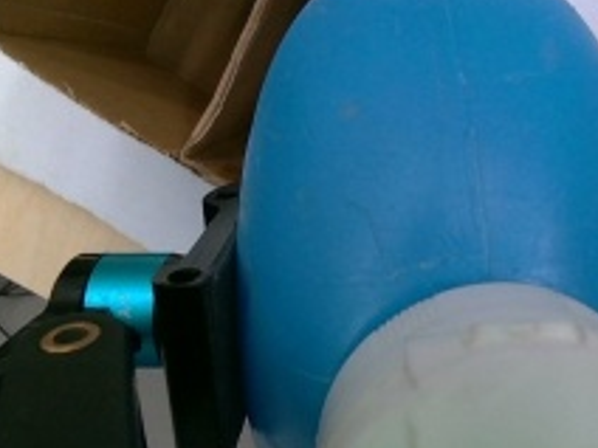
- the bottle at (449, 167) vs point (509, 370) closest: Point (509, 370).
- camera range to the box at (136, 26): 392 mm.
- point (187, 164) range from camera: 258 mm.
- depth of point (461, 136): 76 mm.
